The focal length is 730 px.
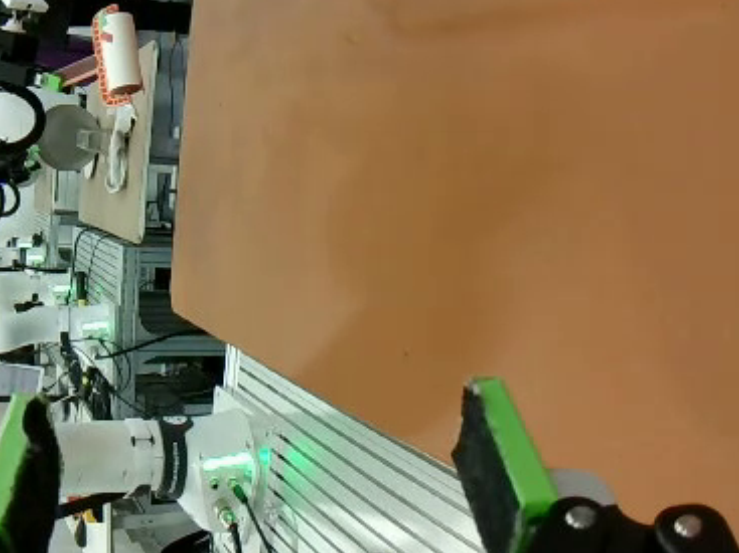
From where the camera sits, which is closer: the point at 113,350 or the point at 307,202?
the point at 307,202

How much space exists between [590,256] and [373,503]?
47.9 cm

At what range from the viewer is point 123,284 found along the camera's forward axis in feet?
6.373

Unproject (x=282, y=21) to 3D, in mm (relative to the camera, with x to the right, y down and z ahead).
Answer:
(-114, -349, 950)

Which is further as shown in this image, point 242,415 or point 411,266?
point 242,415

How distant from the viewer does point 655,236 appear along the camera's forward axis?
42.8 centimetres

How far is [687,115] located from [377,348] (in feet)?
1.270

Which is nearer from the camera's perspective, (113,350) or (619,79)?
(619,79)

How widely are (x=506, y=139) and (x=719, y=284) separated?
0.729ft

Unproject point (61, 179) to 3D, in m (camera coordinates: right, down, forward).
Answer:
(-1.199, -0.372, 2.653)

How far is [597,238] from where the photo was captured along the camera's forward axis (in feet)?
1.543

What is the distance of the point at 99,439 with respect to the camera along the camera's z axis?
0.979m

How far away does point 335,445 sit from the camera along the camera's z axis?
0.920 meters

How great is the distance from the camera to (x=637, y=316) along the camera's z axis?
0.439m

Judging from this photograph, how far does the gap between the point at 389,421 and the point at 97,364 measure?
1610 millimetres

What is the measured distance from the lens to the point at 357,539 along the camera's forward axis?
861 mm

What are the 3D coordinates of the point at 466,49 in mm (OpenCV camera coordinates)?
(86, -192, 599)

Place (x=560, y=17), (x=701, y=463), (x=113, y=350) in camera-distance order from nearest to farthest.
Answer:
(x=701, y=463) → (x=560, y=17) → (x=113, y=350)

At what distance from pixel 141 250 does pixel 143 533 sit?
0.945 metres

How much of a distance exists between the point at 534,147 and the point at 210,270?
742 millimetres

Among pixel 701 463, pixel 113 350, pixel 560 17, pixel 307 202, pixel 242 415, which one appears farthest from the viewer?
pixel 113 350

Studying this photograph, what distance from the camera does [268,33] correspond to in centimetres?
99.6

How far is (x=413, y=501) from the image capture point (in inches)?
30.51
